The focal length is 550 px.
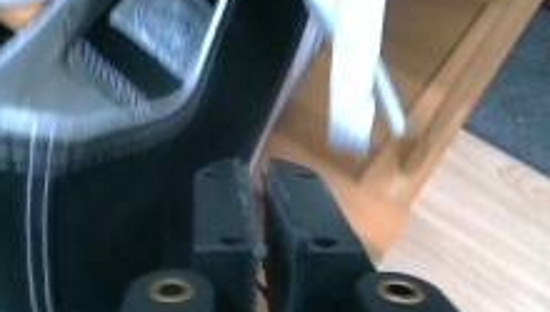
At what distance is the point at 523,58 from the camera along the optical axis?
5.223ft

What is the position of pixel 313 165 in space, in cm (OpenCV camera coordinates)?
(1.4, 0.4, 20.6)

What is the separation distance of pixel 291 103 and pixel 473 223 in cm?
27.2

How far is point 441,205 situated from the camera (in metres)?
0.447

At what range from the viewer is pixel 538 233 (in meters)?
0.449

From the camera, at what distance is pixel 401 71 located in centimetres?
24.8

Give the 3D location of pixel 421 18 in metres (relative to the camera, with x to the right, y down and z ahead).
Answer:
(0.068, -0.065, 0.272)

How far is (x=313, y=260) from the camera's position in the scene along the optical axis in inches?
3.08

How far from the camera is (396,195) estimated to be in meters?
0.202

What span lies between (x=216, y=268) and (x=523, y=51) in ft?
5.581

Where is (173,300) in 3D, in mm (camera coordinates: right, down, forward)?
(-13, 19, 68)

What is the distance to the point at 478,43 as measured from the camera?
261mm

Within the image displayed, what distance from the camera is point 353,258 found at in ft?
0.260

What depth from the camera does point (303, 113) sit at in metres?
0.223

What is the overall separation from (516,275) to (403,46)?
9.58 inches
